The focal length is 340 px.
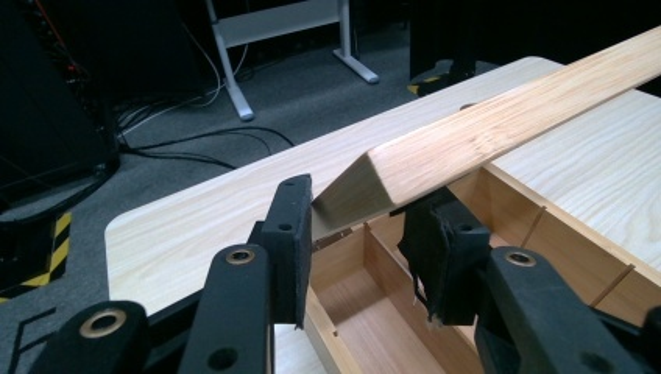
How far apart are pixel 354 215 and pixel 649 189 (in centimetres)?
48.1

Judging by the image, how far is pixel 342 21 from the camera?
6.685ft

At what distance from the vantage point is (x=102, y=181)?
1495mm

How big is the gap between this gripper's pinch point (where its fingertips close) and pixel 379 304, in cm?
22.7

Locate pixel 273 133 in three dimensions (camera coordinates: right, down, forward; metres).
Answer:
(-0.287, -0.272, 1.702)

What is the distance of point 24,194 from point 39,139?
0.268 metres

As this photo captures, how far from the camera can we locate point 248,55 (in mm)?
2283

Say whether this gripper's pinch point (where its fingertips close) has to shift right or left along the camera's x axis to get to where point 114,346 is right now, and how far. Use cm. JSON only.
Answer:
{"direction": "left", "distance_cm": 4.2}

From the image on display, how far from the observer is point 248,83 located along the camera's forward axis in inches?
83.93

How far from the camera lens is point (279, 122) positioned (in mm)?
1770

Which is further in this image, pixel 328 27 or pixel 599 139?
pixel 328 27

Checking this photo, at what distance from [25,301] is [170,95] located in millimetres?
1288

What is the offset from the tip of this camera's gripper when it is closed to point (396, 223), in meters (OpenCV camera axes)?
(0.052, 0.027, 0.204)

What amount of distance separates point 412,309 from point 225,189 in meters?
0.290

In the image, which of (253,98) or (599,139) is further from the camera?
(253,98)

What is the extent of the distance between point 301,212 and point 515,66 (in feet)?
2.347

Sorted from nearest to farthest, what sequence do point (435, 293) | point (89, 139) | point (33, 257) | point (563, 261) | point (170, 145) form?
point (435, 293) < point (563, 261) < point (33, 257) < point (89, 139) < point (170, 145)

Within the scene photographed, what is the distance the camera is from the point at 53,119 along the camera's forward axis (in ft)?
4.347

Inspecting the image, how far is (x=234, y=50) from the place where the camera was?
7.033 ft

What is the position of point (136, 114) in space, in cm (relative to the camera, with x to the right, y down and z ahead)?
(-112.1, -42.0, 194.0)

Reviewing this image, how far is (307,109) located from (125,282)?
1581mm

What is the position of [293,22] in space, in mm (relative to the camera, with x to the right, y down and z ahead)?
(-217, -968, 1980)

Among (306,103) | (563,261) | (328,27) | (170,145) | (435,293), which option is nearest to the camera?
(435,293)

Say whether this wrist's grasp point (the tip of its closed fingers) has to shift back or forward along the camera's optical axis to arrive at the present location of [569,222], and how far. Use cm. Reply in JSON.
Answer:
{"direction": "forward", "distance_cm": 16.3}

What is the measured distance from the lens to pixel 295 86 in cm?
206.0

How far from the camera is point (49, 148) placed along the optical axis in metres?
1.373
